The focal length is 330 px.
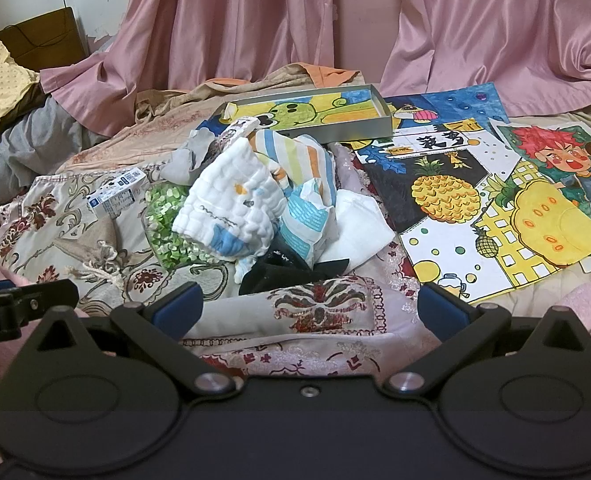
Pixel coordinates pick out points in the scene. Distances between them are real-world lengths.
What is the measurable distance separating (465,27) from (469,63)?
3.98 inches

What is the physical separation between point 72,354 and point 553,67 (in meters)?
1.074

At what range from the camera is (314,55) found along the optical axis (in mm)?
836

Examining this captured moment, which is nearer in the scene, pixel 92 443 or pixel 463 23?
pixel 92 443

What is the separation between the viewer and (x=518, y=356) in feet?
0.191

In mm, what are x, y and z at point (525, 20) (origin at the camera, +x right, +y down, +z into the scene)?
(597, -585, 582)

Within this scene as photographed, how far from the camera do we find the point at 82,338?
0.230ft

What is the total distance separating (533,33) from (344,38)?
1.830 ft

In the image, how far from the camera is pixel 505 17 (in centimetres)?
59.2

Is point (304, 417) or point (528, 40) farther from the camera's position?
point (528, 40)

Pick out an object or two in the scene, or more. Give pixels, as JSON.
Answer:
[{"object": "black cloth", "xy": [288, 268]}, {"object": "striped cloth", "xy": [301, 157]}, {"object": "white cloth", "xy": [226, 201]}, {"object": "shallow grey box", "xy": [336, 117]}]

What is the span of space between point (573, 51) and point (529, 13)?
0.539 ft

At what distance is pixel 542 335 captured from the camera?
0.065 m

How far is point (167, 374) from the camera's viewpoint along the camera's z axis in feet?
0.209

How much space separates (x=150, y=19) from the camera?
0.683m

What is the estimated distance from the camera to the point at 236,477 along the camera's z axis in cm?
4.0

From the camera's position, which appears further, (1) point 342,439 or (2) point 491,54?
(2) point 491,54

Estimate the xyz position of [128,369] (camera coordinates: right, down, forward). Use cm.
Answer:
(-3.5, 2.7, 6.0)
